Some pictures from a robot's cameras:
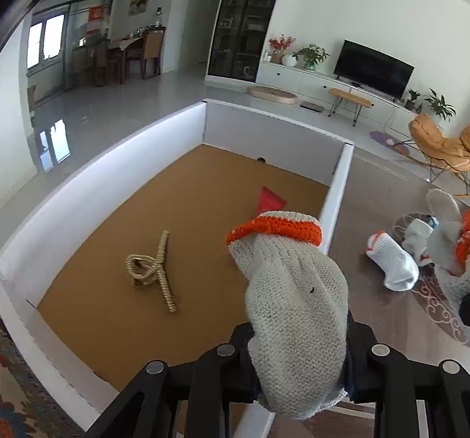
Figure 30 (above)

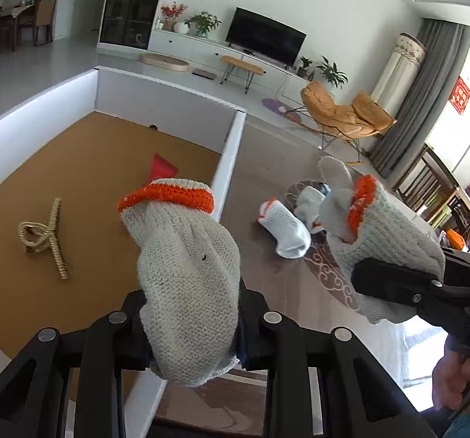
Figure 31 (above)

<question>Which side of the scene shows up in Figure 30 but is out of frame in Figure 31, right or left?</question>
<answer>Left</answer>
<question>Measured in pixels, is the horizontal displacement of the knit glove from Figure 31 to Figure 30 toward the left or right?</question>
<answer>Right</answer>
